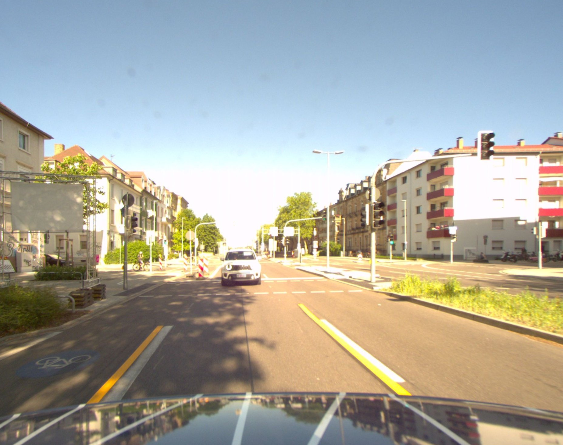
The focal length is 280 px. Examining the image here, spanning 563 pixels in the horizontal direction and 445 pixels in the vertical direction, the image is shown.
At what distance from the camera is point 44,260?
69.2 feet

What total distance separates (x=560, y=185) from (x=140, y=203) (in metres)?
61.0

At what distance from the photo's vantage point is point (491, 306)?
7033 mm

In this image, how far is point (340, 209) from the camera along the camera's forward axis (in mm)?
76909

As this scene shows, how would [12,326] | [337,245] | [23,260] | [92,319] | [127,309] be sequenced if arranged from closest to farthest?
[12,326] < [92,319] < [127,309] < [23,260] < [337,245]

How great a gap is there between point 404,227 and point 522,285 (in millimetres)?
36301

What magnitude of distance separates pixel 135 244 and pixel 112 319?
32.3 m

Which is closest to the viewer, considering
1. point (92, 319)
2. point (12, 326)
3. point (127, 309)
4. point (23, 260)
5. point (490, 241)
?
point (12, 326)

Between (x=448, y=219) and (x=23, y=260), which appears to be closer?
(x=23, y=260)

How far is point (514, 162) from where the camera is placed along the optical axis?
136ft

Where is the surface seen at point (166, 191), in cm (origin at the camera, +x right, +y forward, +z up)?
(-2720, 6287, 719)

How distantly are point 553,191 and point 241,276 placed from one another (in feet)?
156

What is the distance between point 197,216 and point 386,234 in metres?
45.4

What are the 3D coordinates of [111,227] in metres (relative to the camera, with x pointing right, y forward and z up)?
(-22.51, 34.20, -0.59)

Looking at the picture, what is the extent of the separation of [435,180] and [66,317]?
46.2 m

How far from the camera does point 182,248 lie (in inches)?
2443

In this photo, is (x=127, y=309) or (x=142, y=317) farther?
(x=127, y=309)

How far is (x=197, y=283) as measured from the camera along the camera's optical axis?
14242 millimetres

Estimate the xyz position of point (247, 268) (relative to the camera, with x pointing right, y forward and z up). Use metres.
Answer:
(-1.67, 12.52, -2.16)

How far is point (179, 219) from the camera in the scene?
221 ft

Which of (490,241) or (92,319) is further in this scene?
(490,241)

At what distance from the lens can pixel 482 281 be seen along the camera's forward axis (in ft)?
51.1

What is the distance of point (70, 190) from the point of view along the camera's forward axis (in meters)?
8.15
